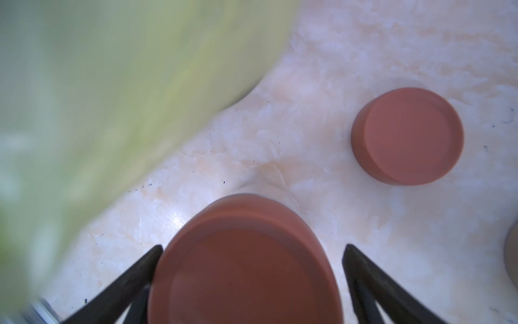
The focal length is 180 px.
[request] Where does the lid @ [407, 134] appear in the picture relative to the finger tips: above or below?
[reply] above
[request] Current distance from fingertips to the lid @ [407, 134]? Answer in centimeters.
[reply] roughly 16.1 cm
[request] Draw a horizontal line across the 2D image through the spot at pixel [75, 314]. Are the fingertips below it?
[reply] no
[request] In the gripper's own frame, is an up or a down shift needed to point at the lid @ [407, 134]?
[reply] up
